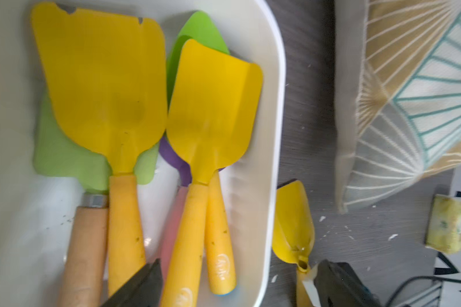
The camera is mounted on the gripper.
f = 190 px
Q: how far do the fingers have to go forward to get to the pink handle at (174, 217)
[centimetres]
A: About 6.2 cm.
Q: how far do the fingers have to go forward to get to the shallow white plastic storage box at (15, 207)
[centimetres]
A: About 3.6 cm.
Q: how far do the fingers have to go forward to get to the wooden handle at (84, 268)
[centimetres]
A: About 2.1 cm.
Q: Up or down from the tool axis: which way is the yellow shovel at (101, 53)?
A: Up.
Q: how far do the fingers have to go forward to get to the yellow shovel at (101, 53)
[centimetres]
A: About 7.5 cm.
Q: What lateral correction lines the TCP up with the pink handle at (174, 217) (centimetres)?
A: Left by 5.0 cm.
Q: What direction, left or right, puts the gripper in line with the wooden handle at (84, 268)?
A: Left.
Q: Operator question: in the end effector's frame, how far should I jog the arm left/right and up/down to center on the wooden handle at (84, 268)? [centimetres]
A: Left by 9.8 cm, down by 2.4 cm.
